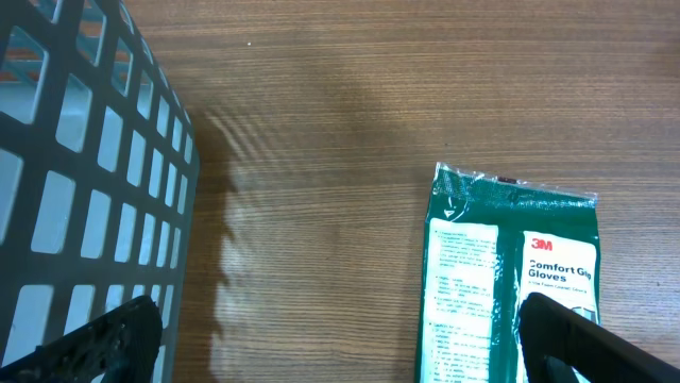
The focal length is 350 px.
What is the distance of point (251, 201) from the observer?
0.937 feet

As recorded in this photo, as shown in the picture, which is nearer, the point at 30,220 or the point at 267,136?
the point at 30,220

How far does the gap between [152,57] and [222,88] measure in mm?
126

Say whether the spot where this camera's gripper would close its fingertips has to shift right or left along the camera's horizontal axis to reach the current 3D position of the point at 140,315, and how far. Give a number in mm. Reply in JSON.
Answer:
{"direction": "left", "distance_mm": 47}

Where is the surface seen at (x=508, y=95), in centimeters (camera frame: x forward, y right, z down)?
(31.1, 15.1, -8.8)

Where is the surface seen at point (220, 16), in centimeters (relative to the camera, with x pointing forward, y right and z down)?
(33.6, -11.9, -17.3)

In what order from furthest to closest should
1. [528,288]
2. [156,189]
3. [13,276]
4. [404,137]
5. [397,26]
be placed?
[397,26], [404,137], [528,288], [156,189], [13,276]

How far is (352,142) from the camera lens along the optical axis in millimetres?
299

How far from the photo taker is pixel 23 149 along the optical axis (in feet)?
0.35

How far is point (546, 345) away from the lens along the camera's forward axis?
78mm

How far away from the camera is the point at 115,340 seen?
72mm

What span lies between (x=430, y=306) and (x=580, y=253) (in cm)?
12.2

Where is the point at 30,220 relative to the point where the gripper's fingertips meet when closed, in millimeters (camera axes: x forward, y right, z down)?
(14, -99, -25)

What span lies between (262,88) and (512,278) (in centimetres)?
26.0

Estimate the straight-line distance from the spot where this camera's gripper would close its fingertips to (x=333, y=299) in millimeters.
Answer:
176

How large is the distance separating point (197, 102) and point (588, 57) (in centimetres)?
36.6

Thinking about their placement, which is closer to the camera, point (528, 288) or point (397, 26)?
point (528, 288)

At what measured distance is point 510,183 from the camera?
28.0 centimetres

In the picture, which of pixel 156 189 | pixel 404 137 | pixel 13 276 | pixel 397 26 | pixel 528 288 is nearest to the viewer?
pixel 13 276

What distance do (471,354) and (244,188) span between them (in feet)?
0.70

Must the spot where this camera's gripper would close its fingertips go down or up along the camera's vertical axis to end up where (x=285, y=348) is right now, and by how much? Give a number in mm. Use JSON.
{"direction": "down", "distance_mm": 82}

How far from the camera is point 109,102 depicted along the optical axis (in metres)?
0.15

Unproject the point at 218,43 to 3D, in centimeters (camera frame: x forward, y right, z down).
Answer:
(32.8, -11.8, -14.3)

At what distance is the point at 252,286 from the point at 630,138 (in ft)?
1.14

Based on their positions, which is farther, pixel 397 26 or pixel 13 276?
pixel 397 26

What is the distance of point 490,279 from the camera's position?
0.833 ft

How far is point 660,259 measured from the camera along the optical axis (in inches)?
10.71
